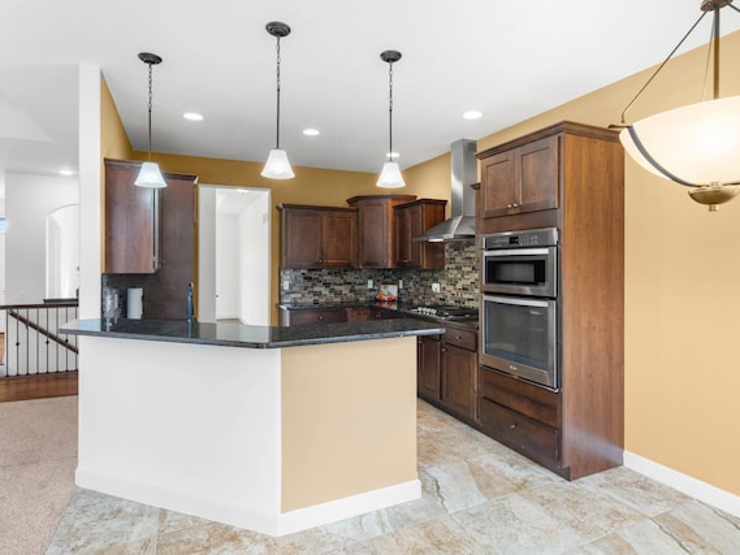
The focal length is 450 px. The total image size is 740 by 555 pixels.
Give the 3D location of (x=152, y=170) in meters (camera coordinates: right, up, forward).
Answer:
(-1.42, 0.70, 2.93)

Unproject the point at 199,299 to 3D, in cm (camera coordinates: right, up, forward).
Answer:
(-213, -28, 559)

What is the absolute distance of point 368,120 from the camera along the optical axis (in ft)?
13.5

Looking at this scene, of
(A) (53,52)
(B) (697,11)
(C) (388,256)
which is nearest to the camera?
(B) (697,11)

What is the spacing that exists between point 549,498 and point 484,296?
1.47 metres

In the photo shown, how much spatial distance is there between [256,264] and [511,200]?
526cm

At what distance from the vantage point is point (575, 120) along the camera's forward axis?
3.55 metres

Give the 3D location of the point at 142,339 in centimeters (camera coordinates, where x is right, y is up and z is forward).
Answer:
(-125, -34, 245)

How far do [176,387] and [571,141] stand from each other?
289 centimetres

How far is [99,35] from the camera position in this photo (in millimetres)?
2632

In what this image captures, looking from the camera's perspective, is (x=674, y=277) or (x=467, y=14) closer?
(x=467, y=14)

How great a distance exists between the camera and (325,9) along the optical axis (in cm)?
238

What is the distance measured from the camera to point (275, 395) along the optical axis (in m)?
2.32

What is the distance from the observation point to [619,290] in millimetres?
3173

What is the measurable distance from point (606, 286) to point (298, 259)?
11.6 feet

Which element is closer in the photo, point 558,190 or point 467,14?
point 467,14

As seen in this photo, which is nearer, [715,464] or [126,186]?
[715,464]

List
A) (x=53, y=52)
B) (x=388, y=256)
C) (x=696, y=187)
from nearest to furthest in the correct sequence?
(x=696, y=187) < (x=53, y=52) < (x=388, y=256)

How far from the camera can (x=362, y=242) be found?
19.0 feet

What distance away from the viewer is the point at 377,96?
3.55 meters

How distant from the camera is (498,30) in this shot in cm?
258

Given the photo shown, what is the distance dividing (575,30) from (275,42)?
176 centimetres

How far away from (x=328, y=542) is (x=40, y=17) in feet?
10.5
